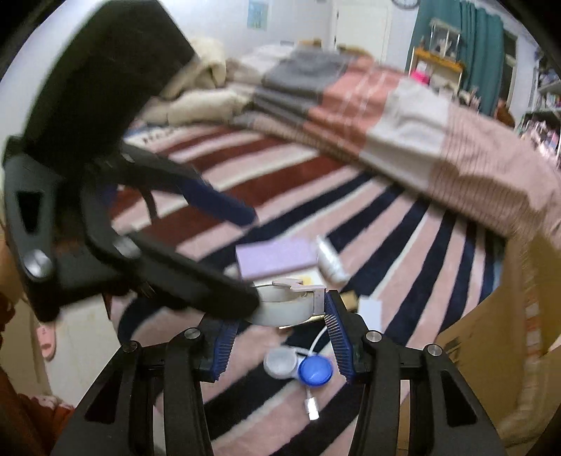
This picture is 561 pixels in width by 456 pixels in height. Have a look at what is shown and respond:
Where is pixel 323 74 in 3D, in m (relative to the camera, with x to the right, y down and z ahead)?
(0.123, -0.468, 0.474)

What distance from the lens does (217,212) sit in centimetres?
14.6

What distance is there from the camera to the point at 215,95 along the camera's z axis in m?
0.517

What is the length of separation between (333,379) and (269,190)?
0.297 m

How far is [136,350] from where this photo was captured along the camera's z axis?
6.1cm

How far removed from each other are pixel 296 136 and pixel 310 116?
0.064 metres

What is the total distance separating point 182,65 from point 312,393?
10.66 inches

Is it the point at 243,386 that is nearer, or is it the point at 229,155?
the point at 243,386

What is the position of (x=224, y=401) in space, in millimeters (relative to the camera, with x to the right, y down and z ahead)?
(-50, 145, 149)

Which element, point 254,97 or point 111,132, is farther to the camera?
point 254,97

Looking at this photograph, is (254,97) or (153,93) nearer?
(153,93)

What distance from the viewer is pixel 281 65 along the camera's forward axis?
0.505 metres

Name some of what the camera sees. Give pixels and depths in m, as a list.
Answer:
- striped blanket (403, 246): 0.303 m

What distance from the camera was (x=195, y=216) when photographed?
30.1cm

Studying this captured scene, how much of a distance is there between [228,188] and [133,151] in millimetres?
258

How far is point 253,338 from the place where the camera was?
19.7cm

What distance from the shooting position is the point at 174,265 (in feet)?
0.190

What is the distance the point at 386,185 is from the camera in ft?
1.415
